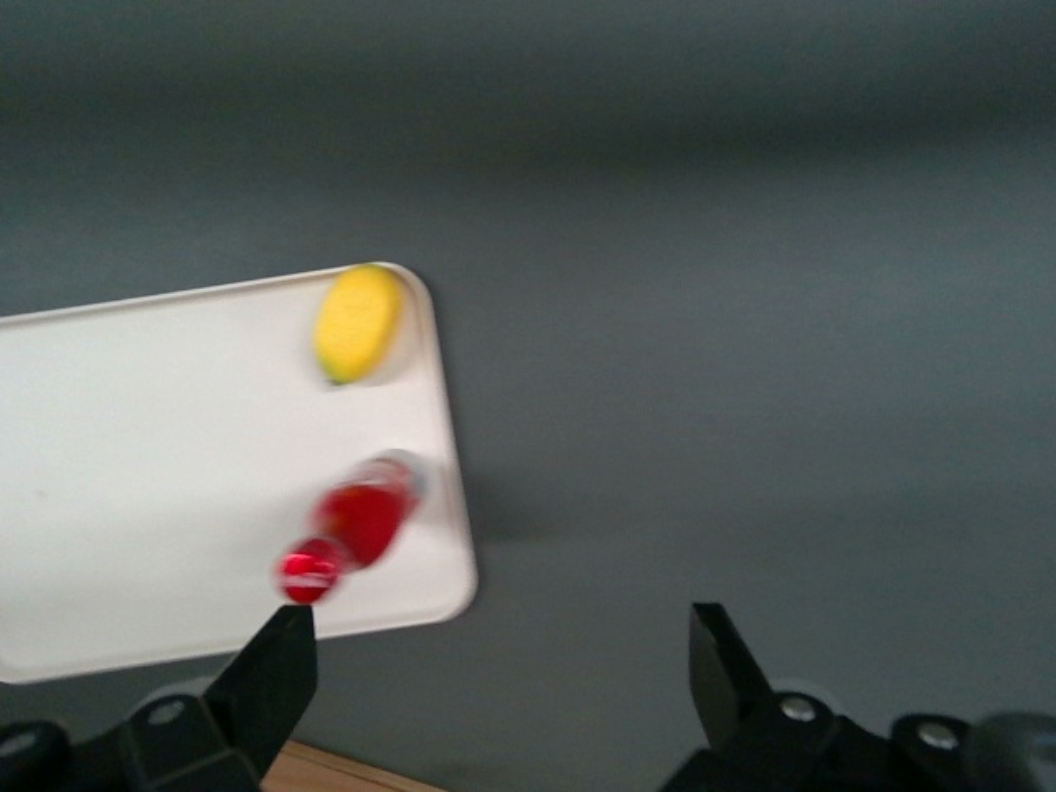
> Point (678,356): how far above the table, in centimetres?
0.0
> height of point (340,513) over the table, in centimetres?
13.2
